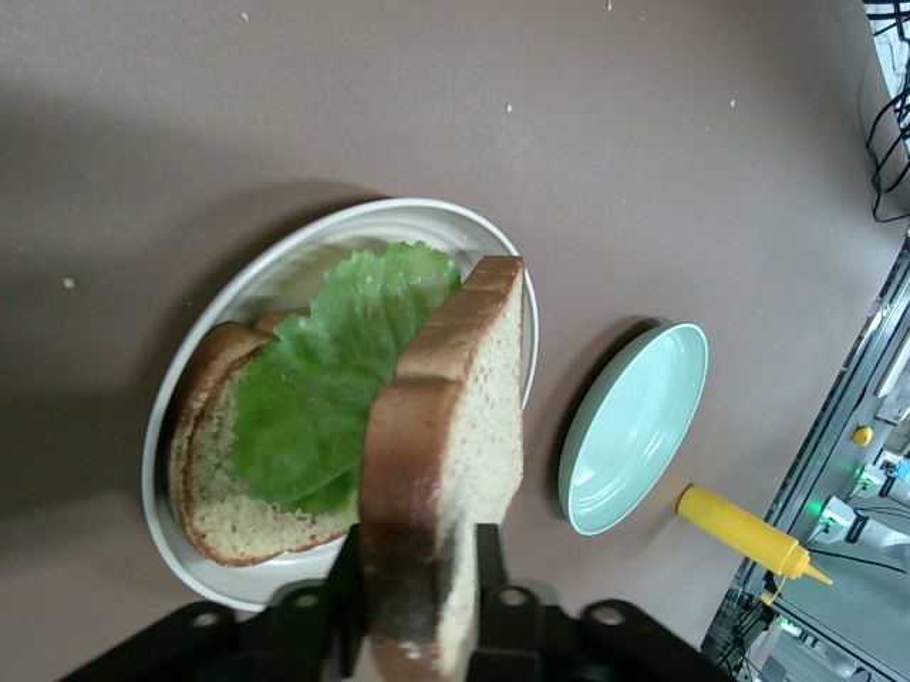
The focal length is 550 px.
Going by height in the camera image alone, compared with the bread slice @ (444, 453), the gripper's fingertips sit lower.
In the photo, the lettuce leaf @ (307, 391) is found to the left of the gripper.
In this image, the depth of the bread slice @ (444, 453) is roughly 0.117m.
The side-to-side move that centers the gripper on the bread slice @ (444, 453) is 0.007m right.
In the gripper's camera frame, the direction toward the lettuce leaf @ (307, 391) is up.
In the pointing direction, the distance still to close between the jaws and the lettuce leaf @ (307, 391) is 0.033m.
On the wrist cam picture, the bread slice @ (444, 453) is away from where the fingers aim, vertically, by 0.044m up.
